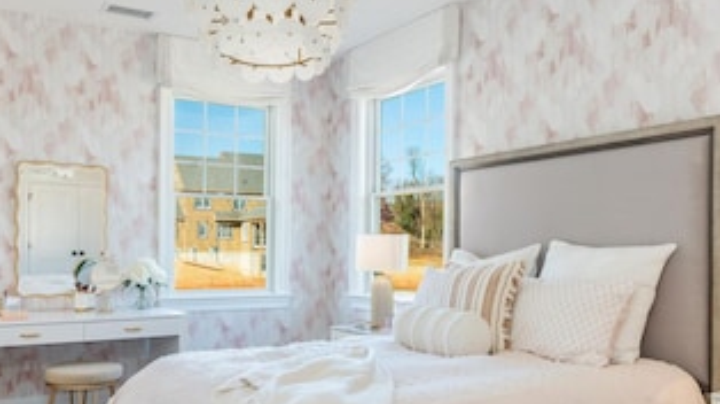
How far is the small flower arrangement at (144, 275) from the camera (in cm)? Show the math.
Endpoints: (124, 276), (167, 276)
Physical span: about 28.6 cm
Apparent span = 167 - 124 = 43 px
Focal length: about 690 px
Depth = focal length * physical span / apparent span = 690 * 28.6 / 43 = 458.9 cm
